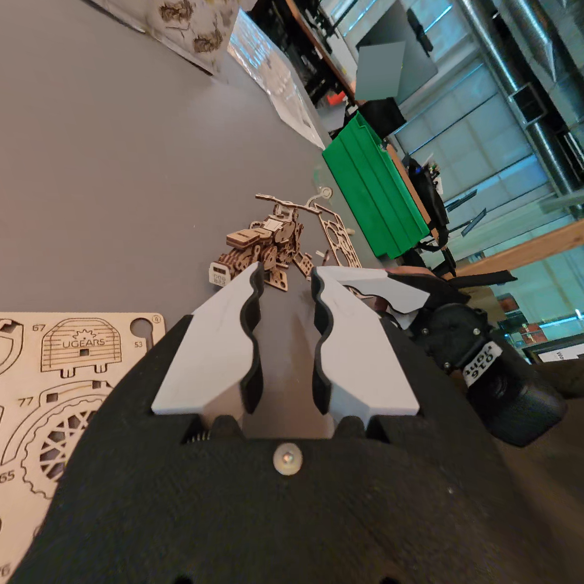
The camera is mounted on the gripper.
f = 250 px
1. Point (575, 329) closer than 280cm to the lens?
No.
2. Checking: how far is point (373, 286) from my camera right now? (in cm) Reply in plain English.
About 21.3cm.
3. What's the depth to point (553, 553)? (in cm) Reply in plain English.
About 15.7cm from the camera.
